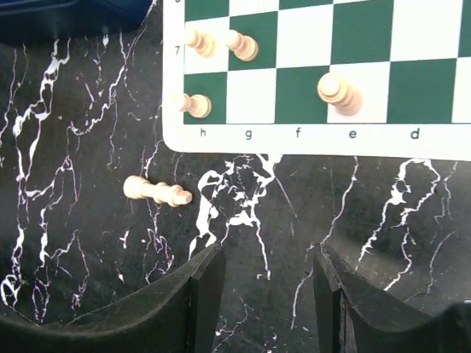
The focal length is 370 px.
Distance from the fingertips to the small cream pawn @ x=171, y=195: 16 cm.
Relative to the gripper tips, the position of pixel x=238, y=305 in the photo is lower.
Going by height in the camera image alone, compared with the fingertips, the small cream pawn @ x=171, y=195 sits higher.
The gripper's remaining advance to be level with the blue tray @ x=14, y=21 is 21 cm.
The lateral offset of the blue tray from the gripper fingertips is 20 cm to the left.
